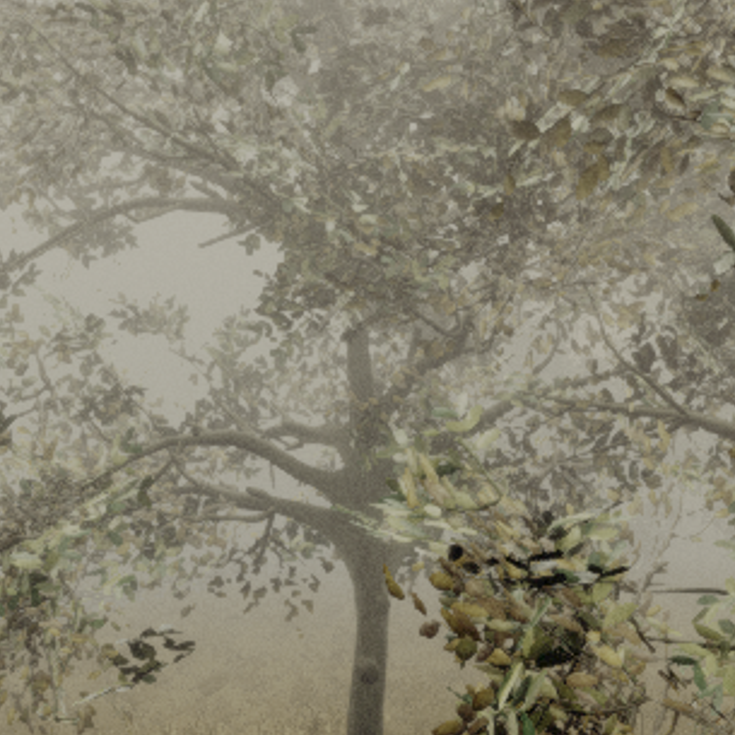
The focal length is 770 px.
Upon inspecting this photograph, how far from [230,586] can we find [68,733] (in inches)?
1093

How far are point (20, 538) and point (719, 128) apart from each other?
645 centimetres

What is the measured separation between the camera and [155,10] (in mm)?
7572

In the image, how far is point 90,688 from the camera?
46.7 feet

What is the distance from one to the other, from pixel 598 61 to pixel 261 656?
1554 cm

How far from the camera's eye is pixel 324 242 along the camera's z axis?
8.22 metres

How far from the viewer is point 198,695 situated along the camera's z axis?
14462 mm

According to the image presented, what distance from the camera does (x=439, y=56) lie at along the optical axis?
556 centimetres

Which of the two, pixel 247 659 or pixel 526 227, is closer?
pixel 526 227

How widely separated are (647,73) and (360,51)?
4241 mm

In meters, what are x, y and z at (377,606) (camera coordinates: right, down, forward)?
(0.08, 2.71, 9.48)

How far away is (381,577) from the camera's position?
31.9 feet

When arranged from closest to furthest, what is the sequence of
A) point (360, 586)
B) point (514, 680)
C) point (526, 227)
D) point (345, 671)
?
1. point (514, 680)
2. point (526, 227)
3. point (360, 586)
4. point (345, 671)

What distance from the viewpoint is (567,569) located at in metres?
3.80

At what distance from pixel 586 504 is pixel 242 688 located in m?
7.39

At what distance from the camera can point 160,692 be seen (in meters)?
14.3

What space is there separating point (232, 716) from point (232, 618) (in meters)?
13.1

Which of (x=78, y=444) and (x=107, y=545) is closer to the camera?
(x=107, y=545)

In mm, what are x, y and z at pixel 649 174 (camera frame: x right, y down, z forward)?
(1637, -1153, 4496)

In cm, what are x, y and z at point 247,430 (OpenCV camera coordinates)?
(-151, 71, 961)

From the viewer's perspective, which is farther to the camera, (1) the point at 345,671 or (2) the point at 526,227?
(1) the point at 345,671

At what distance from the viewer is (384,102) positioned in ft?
27.4

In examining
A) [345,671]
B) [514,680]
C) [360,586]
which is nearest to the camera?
[514,680]
